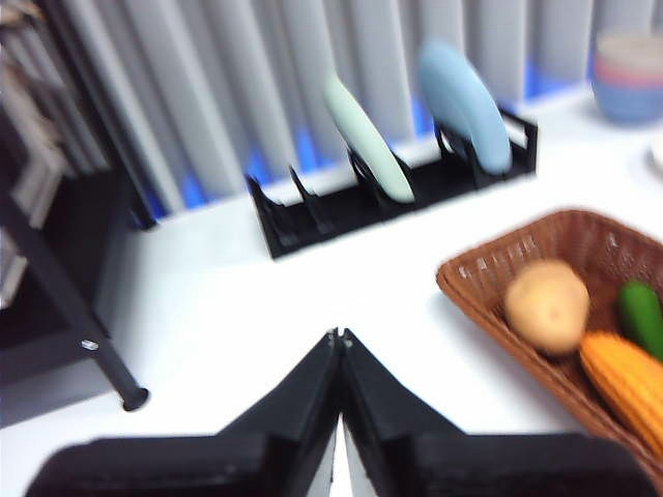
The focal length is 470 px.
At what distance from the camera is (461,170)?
698 mm

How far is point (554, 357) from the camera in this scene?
15.95 inches

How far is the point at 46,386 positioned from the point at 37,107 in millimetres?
383

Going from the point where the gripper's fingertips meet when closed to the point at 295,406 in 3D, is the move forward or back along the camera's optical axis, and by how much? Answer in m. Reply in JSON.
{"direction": "back", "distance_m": 0.046}

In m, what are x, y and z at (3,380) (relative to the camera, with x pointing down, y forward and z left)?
(0.114, 0.408, 0.291)

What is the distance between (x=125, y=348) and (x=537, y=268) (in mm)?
450

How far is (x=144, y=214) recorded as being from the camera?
75.6 cm

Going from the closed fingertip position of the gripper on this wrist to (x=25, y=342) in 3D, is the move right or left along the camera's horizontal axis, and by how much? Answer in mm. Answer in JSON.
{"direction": "left", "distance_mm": 265}

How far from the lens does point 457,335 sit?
0.47 metres

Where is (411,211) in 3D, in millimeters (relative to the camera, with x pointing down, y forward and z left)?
(-53, 659, -102)

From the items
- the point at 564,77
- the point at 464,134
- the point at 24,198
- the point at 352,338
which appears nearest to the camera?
the point at 352,338

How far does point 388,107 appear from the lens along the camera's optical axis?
0.81 m

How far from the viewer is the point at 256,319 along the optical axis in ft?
1.78

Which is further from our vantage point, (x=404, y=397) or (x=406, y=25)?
(x=406, y=25)

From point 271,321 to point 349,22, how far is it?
498mm

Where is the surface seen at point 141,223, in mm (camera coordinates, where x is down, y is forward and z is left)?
(-42, 762, 319)

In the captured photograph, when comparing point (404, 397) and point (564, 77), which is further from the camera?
point (564, 77)

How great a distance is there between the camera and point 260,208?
2.120 feet

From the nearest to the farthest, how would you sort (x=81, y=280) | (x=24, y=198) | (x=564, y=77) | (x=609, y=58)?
1. (x=81, y=280)
2. (x=24, y=198)
3. (x=609, y=58)
4. (x=564, y=77)

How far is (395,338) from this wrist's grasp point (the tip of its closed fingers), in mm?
362

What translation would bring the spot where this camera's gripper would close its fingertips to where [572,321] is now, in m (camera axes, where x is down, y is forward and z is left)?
(0.032, 0.254, -0.191)

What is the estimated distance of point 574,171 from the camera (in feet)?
2.22

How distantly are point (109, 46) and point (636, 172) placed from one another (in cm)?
74.3

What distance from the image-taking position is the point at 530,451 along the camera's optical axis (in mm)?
55

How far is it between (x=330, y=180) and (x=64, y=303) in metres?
0.48

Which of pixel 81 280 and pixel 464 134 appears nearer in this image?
pixel 81 280

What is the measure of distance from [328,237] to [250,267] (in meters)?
0.11
